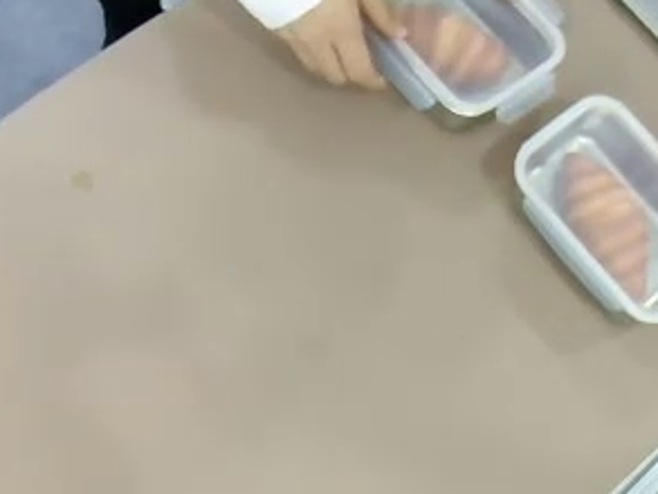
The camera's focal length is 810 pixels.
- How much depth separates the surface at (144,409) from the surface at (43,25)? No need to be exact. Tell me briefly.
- 1.10 m farther.
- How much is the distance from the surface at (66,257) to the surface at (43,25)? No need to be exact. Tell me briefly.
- 1.26 m or so.
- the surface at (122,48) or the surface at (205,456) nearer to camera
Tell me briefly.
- the surface at (205,456)
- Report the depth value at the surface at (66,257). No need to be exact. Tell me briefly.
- Maybe 0.67 m.
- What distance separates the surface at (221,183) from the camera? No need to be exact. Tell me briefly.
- 0.70 m.
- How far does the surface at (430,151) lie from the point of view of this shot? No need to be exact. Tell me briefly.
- About 0.73 m from the camera.
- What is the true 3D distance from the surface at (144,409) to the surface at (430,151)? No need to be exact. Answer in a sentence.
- It's about 0.33 m.
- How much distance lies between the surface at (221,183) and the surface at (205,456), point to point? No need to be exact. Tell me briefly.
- Close to 0.23 m.
